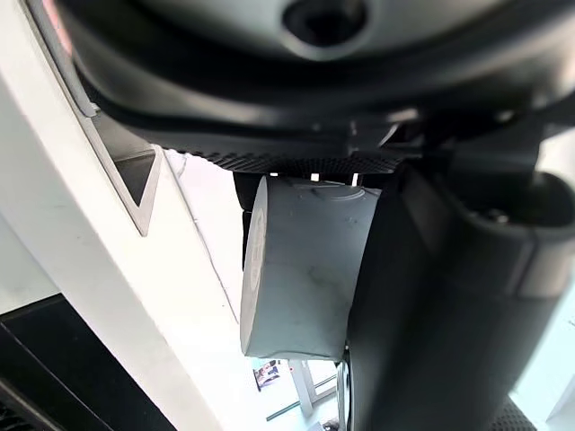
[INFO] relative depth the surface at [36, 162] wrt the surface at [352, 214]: 3 inches
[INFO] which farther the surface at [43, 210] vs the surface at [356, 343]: the surface at [43, 210]
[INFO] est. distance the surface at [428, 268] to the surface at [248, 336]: 2 inches
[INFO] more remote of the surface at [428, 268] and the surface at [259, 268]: the surface at [259, 268]
